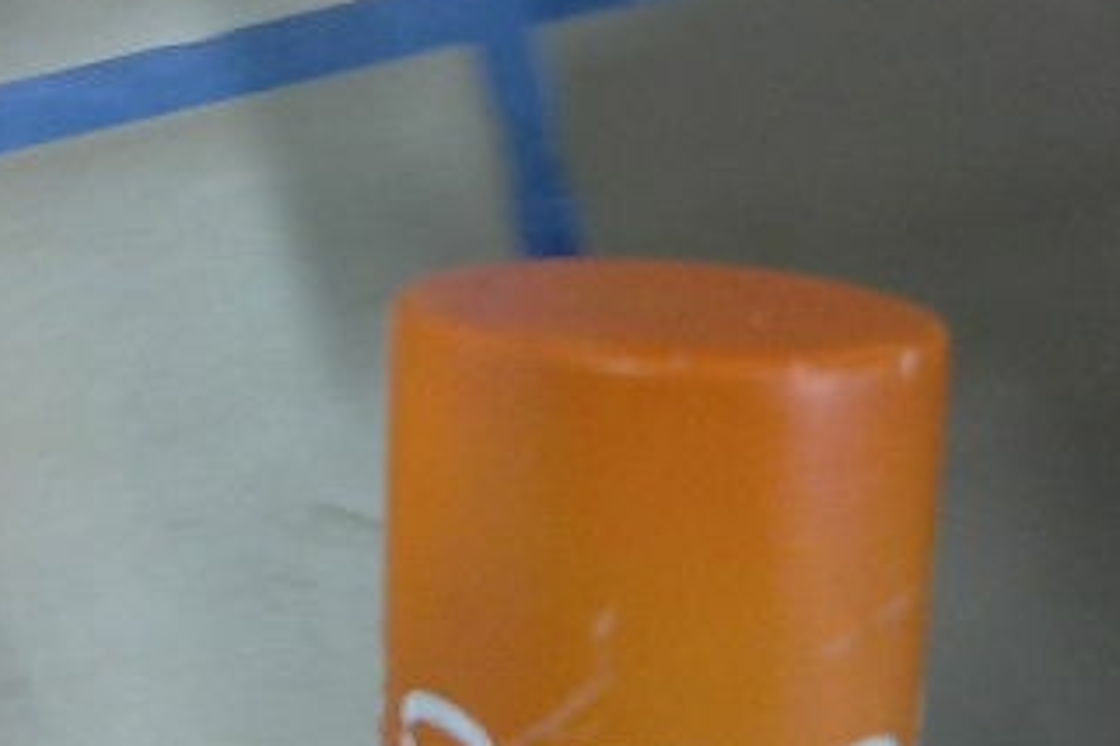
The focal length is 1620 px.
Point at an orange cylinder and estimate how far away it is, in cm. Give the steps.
Pixel: (659, 632)
Edges: (387, 702), (922, 719)
Apparent size = sqrt((922 - 387)^2 + (719 - 702)^2) = 535 px
True size: about 4.3 cm
Distance from the camera = focal length * true size / apparent size = 1620 * 4.3 / 535 = 13.0 cm
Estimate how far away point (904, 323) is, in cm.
13.0
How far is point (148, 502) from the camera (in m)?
0.27
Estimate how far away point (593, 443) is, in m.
0.12
